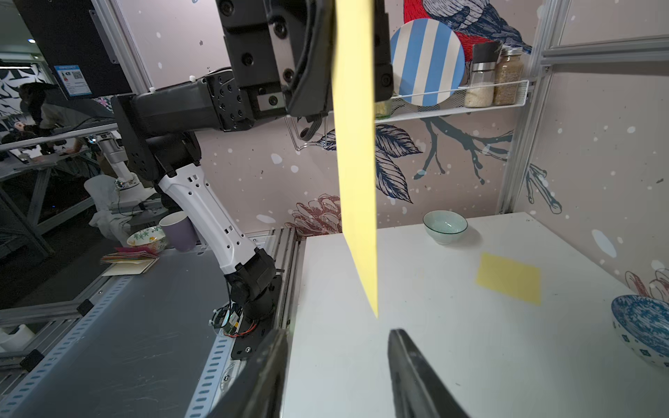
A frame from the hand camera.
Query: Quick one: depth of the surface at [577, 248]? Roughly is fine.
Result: ~60 centimeters
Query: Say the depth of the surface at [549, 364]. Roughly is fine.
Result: ~39 centimeters
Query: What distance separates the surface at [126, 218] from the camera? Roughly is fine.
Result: ~121 centimeters
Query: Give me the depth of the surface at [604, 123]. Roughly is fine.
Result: ~52 centimeters
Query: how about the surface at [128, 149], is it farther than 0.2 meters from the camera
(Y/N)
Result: Y
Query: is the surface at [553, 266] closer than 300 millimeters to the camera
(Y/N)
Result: N
